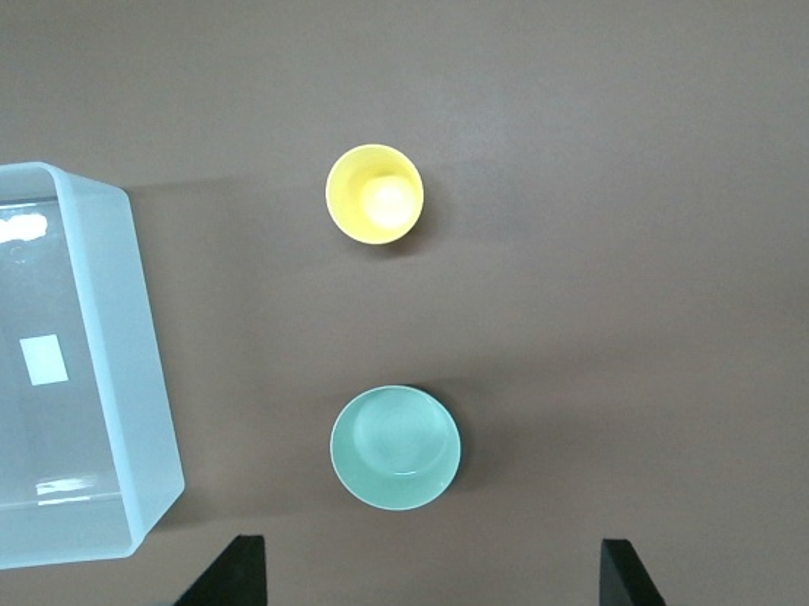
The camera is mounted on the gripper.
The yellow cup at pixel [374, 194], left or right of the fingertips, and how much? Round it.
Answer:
left: 8 cm
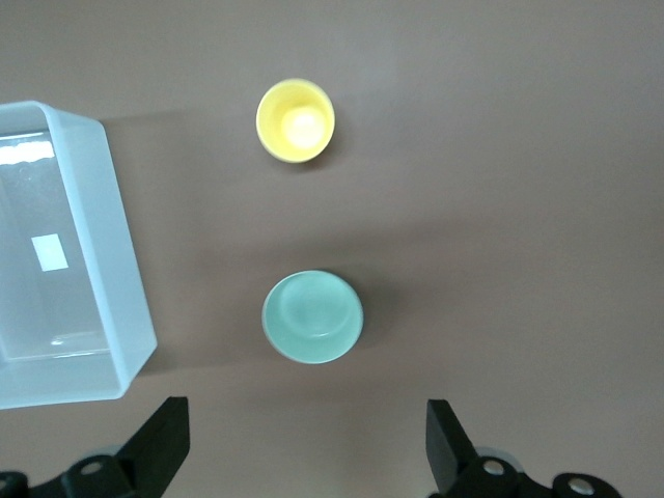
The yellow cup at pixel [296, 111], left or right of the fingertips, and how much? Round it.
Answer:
left: 4 cm
